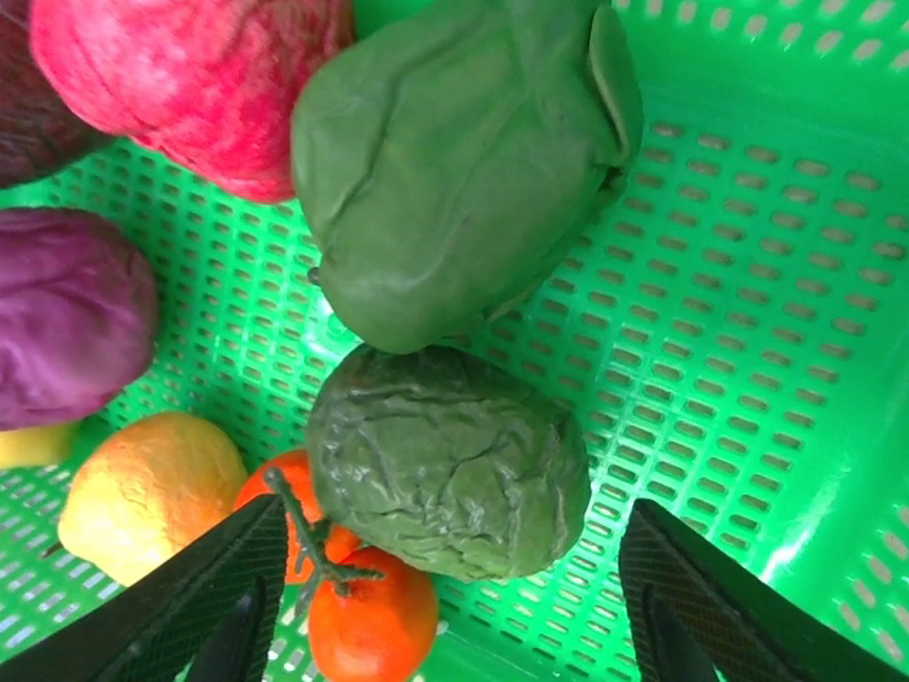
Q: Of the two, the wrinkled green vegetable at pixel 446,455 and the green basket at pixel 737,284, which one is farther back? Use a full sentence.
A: For the wrinkled green vegetable at pixel 446,455 versus the green basket at pixel 737,284, the deeper object is the green basket.
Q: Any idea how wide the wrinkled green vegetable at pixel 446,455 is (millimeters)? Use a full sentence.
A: A grasp on the wrinkled green vegetable at pixel 446,455 requires a jaw opening of about 51 mm.
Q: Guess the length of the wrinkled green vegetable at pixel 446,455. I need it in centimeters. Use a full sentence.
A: Tip to tip, the wrinkled green vegetable at pixel 446,455 measures about 7.2 cm.
